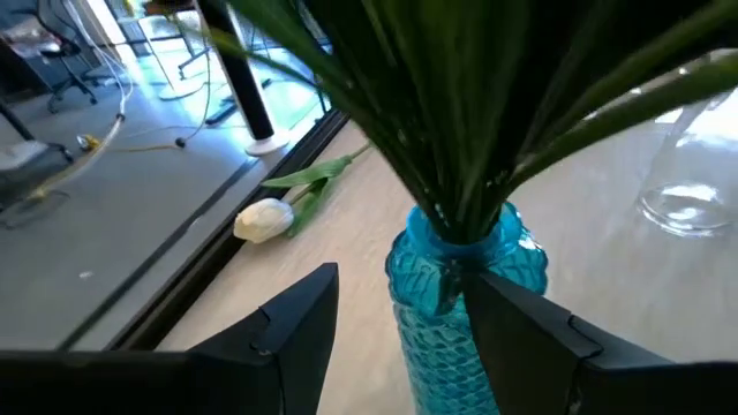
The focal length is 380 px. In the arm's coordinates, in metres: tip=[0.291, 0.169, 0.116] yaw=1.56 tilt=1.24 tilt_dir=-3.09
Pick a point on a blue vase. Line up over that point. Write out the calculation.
Blue vase: at (450, 382)
Spot straight below the gripper: (415, 316)
Gap right in the image: about 0.008 m
Gap up in the image: about -0.008 m
Image right, in the arm's axes = (cos(yaw), sin(yaw)) = (cos(1.56), sin(1.56)) = (0.011, 1.000)
Image up, in the arm's axes = (-sin(yaw), cos(yaw)) = (-1.000, 0.011)
Move = gap right * image right + gap up * image up = 0.008 * (0.011, 1.000) + (-0.008) * (-1.000, 0.011) = (0.008, 0.008) m
Goal = tip + move = (0.291, 0.169) + (0.008, 0.008) = (0.299, 0.177) m
Distance to move = sqrt(0.008^2 + 0.008^2) = 0.011 m
Lined up before the move (within 0.02 m)? 0.011 < 0.02, so yes
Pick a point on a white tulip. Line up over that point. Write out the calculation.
White tulip: at (265, 219)
Spot straight below the gripper: (415, 316)
Gap right in the image: about -0.117 m
Gap up in the image: about 0.158 m
Image right, in the arm's axes = (cos(yaw), sin(yaw)) = (cos(1.56), sin(1.56)) = (0.011, 1.000)
Image up, in the arm's axes = (-sin(yaw), cos(yaw)) = (-1.000, 0.011)
Move = gap right * image right + gap up * image up = -0.117 * (0.011, 1.000) + 0.158 * (-1.000, 0.011) = (-0.159, -0.115) m
Goal = tip + move = (0.291, 0.169) + (-0.159, -0.115) = (0.132, 0.054) m
Distance to move = sqrt((-0.159)^2 + (-0.115)^2) = 0.196 m
Lined up before the move (within 0.02 m)? 0.196 >= 0.02, so no
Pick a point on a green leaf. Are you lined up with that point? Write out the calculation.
Green leaf: at (324, 171)
Spot straight below the gripper: (415, 316)
Gap right in the image: about -0.078 m
Gap up in the image: about 0.233 m
Image right, in the arm's axes = (cos(yaw), sin(yaw)) = (cos(1.56), sin(1.56)) = (0.011, 1.000)
Image up, in the arm's axes = (-sin(yaw), cos(yaw)) = (-1.000, 0.011)
Move = gap right * image right + gap up * image up = -0.078 * (0.011, 1.000) + 0.233 * (-1.000, 0.011) = (-0.234, -0.075) m
Goal = tip + move = (0.291, 0.169) + (-0.234, -0.075) = (0.057, 0.094) m
Distance to move = sqrt((-0.234)^2 + (-0.075)^2) = 0.246 m
Lined up (within 0.02 m)? 0.246 >= 0.02, so no
